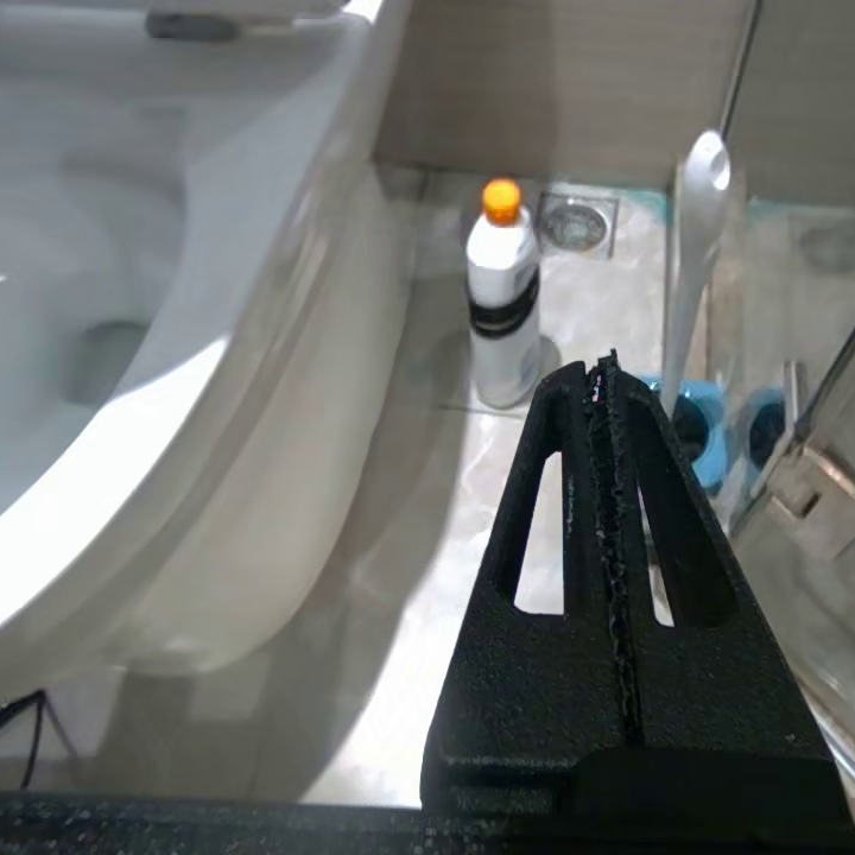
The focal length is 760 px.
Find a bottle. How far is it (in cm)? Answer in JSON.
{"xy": [500, 241], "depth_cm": 64.2}
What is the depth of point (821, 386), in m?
0.396
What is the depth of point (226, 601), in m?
0.586
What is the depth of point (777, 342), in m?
0.511
